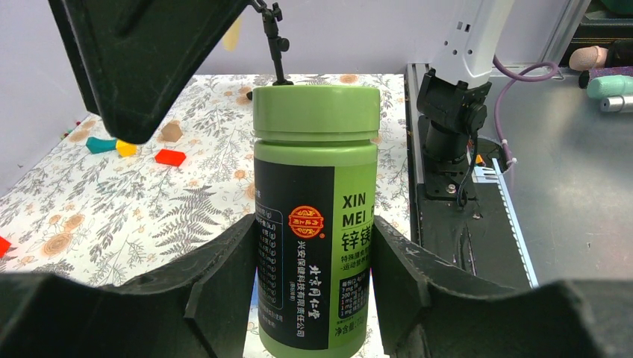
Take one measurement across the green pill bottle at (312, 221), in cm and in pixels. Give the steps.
Actual size ≈ 4.4 cm
Edges: (257, 221), (372, 221)
Size in pixels = 372 - 257 = 115 px
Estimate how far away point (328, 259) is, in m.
0.115
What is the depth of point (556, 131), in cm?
55.4
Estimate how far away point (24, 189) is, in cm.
57.6
